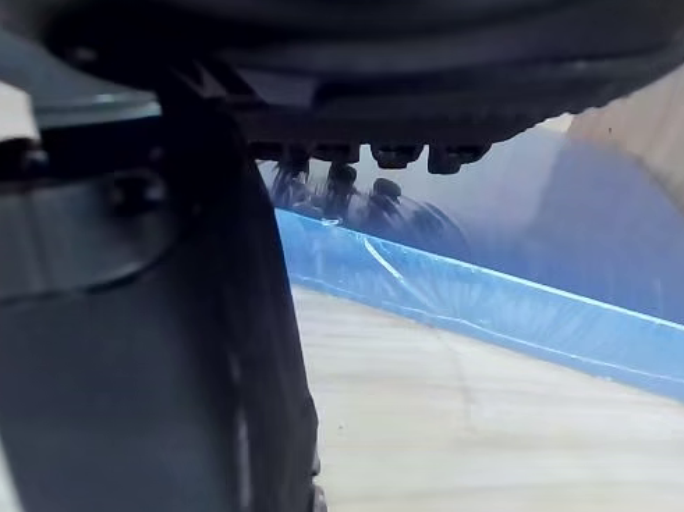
Question: What's the camera depth reading for the spot at pixel x=70, y=340? Use cm.
Answer: Close to 4.5 cm.

Question: hey which is further back, the spot at pixel x=360, y=238 or the spot at pixel x=403, y=452
Answer: I'd go with the spot at pixel x=360, y=238.

Question: Can you tell how far the spot at pixel x=383, y=466 is from the camera? Use cm.
Answer: 12.4 cm.

